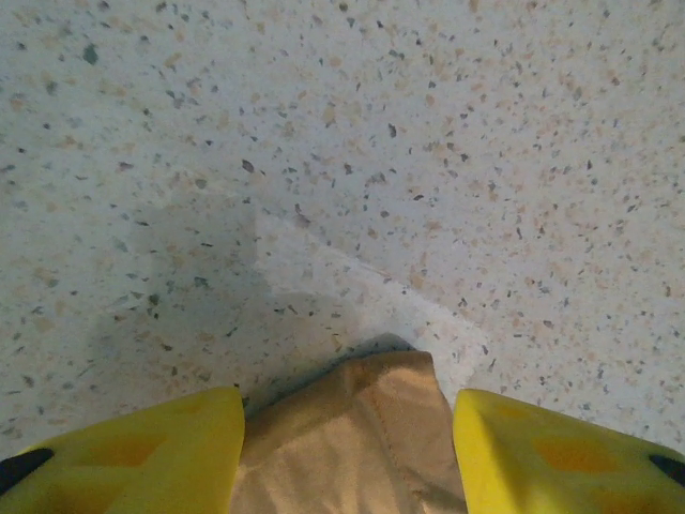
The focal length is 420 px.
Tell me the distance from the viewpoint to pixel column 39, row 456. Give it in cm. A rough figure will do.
about 6 centimetres
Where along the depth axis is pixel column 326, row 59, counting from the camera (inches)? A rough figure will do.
about 5 inches
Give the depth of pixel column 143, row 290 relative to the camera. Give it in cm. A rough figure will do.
about 11 centimetres
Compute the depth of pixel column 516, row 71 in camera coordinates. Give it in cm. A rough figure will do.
about 14 centimetres
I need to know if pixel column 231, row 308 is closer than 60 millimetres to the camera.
nope
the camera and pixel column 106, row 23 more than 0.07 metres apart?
yep
